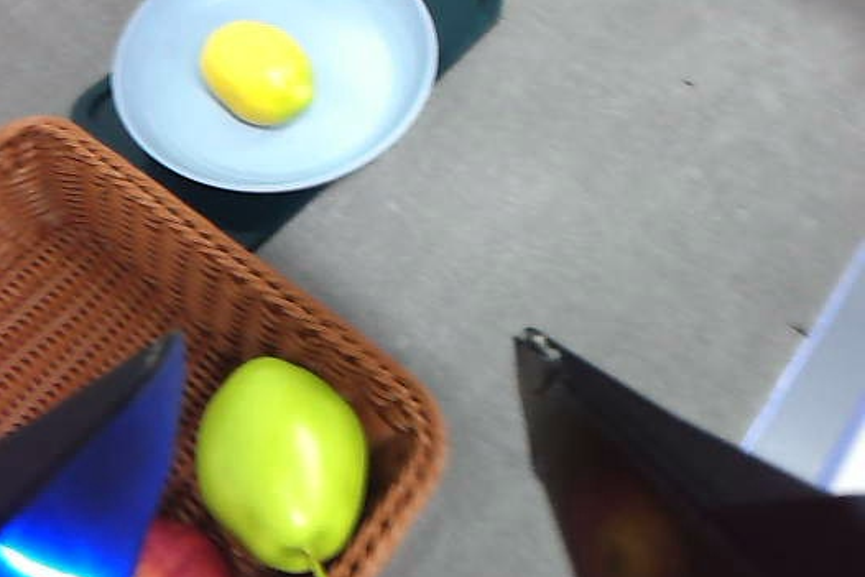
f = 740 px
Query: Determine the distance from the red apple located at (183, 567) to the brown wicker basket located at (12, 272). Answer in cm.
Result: Approx. 41.1 centimeters
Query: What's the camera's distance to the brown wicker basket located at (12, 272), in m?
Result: Approx. 0.425 meters
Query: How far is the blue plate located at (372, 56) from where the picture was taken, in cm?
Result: Approx. 48.8 centimeters
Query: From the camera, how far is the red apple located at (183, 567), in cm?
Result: Approx. 5.5 centimeters
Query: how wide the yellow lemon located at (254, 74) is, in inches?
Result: Approx. 2.7 inches
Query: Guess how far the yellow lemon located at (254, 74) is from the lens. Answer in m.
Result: Approx. 0.431 meters
